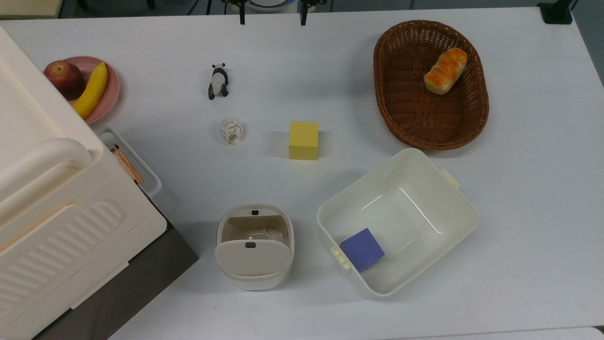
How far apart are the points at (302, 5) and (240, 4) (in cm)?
9.2
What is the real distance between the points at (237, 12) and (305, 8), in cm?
10.1
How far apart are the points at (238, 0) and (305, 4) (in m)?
0.097
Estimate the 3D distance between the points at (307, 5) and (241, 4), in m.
0.096
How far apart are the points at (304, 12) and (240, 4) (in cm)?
9.4
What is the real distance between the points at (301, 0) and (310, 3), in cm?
1.4
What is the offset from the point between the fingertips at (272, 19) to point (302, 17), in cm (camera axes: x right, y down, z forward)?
4.6, 0.2, -1.5
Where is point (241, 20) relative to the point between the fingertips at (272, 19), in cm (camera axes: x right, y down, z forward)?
-4.5, 0.7, -1.6
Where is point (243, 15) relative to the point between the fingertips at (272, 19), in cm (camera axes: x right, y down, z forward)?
-4.1, 0.3, -2.6
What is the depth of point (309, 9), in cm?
62.7
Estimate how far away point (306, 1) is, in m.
0.605
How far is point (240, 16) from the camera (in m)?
0.625
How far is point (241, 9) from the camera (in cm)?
61.3
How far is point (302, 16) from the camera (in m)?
0.633
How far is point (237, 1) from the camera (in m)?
0.597
